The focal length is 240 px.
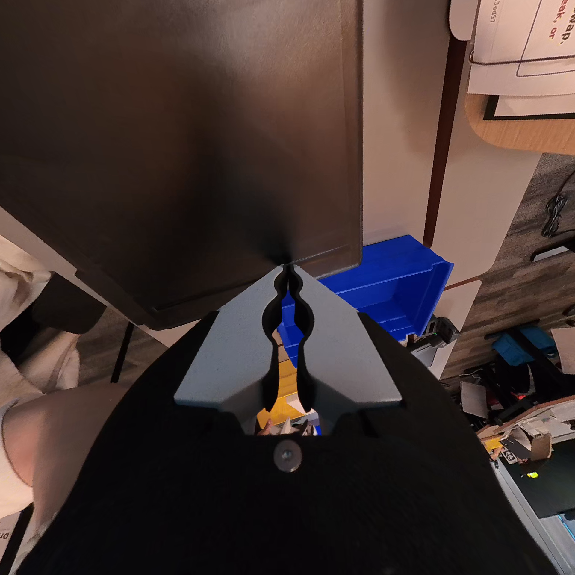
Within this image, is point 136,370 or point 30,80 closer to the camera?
point 30,80

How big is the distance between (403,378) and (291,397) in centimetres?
71.7

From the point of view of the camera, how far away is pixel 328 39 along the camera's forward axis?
86 mm

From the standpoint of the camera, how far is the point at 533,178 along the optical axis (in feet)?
4.21

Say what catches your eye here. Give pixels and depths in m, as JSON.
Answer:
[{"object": "pale bench", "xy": [401, 155], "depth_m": 0.338}]

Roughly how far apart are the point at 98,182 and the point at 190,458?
0.370 feet

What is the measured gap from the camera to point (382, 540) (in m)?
0.04

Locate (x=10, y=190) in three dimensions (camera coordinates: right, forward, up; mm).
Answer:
(-112, 98, 39)

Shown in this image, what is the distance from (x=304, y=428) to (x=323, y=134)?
3.583ft

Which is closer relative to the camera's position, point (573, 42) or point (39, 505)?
point (573, 42)

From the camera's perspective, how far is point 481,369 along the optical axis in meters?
3.39

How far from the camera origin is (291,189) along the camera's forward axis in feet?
0.40

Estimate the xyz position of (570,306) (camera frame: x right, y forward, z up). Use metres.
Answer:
(2.977, 2.539, -0.197)

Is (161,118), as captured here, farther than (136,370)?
No

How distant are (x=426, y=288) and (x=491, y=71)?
325 mm

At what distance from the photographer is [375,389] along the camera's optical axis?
0.07m

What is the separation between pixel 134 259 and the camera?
0.429ft

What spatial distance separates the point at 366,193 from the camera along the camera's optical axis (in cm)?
37.0
